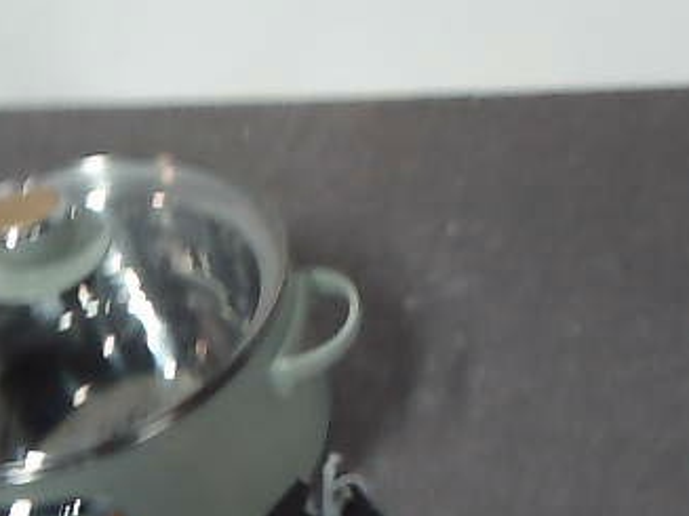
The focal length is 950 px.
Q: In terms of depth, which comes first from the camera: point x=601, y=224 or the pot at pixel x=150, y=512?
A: The pot at pixel x=150, y=512
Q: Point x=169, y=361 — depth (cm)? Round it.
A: 58 cm
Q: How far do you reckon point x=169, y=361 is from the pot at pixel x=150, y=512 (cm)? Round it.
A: 18 cm
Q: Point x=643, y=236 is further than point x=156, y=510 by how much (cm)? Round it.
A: 23 cm
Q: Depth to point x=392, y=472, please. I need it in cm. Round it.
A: 53 cm
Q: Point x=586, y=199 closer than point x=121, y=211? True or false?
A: False
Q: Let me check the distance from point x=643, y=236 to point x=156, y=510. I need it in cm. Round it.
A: 39 cm
